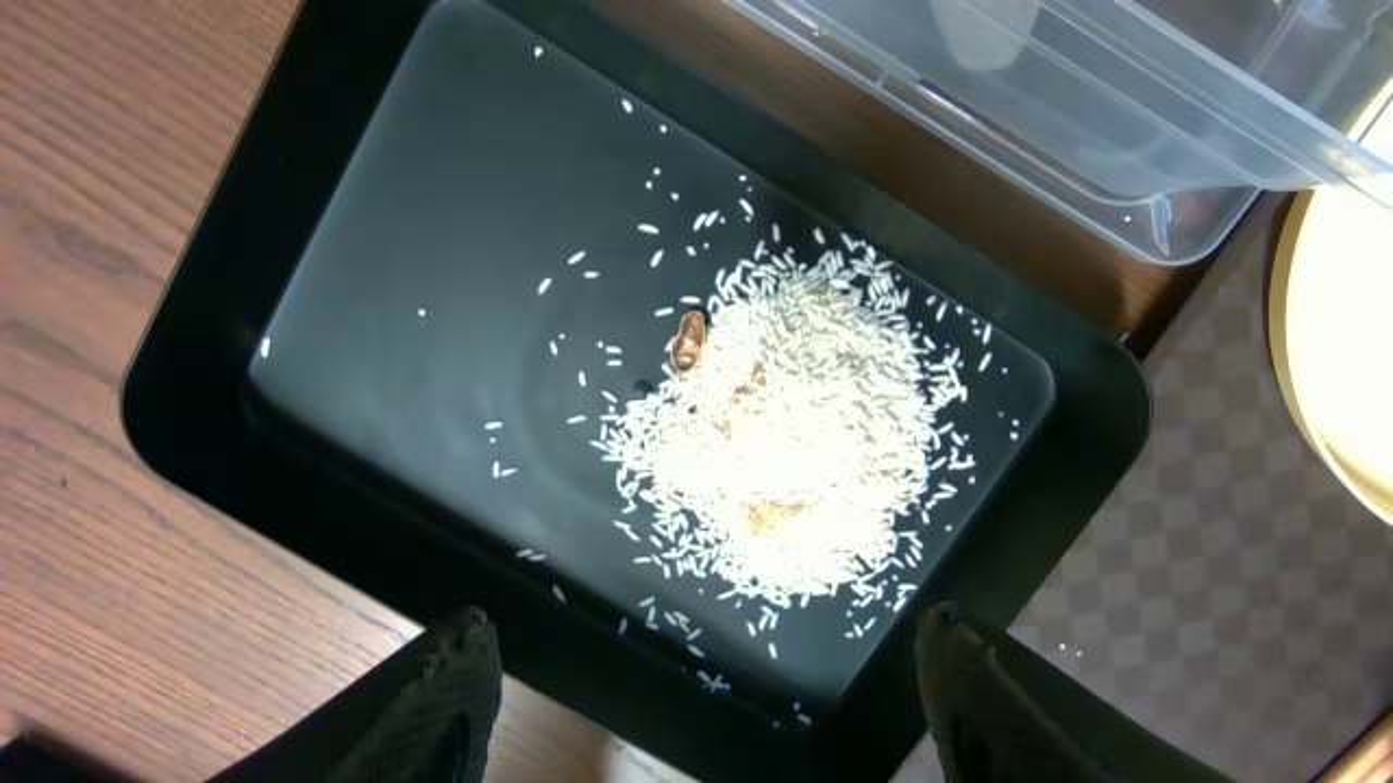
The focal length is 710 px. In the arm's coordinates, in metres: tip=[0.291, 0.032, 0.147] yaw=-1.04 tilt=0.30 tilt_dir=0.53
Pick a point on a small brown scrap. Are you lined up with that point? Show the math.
Small brown scrap: pixel (686, 344)
Where the gripper would land: (699, 423)
Error right in the picture ≈ -0.005 m
Error up in the picture ≈ 0.027 m
Picture right, in the arm's axes = (cos(yaw), sin(yaw)) = (cos(-1.04), sin(-1.04)) = (0.506, -0.862)
Picture up, in the arm's axes = (-sin(yaw), cos(yaw)) = (0.862, 0.506)
Move = error right × picture right + error up × picture up = -0.005 × (0.506, -0.862) + 0.027 × (0.862, 0.506) = (0.021, 0.018) m
Target = tip + move = (0.291, 0.032) + (0.021, 0.018) = (0.312, 0.050) m
Distance to move = √(0.021² + 0.018²) = 0.028 m
Lined up (within 0.02 m)? 0.028 ≥ 0.02, so no
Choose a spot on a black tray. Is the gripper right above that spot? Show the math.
Black tray: pixel (196, 373)
Where the gripper would land: (699, 423)
Error right in the picture ≈ -0.167 m
Error up in the picture ≈ 0.017 m
Picture right, in the arm's axes = (cos(yaw), sin(yaw)) = (cos(-1.04), sin(-1.04)) = (0.506, -0.862)
Picture up, in the arm's axes = (-sin(yaw), cos(yaw)) = (0.862, 0.506)
Move = error right × picture right + error up × picture up = -0.167 × (0.506, -0.862) + 0.017 × (0.862, 0.506) = (-0.070, 0.153) m
Target = tip + move = (0.291, 0.032) + (-0.070, 0.153) = (0.221, 0.185) m
Distance to move = √((-0.070)² + 0.153²) = 0.168 m
Lined up (within 0.02 m)? 0.168 ≥ 0.02, so no
